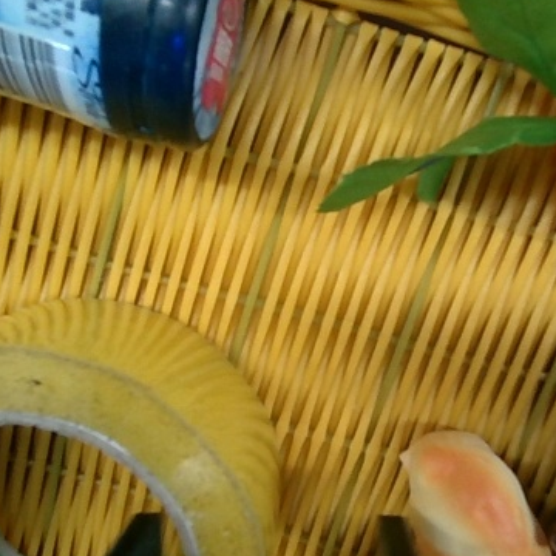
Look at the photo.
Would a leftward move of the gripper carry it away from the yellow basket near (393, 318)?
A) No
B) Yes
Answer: B)
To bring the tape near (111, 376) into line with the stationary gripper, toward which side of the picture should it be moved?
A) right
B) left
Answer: A)
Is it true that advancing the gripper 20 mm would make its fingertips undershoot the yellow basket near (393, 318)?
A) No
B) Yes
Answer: A)
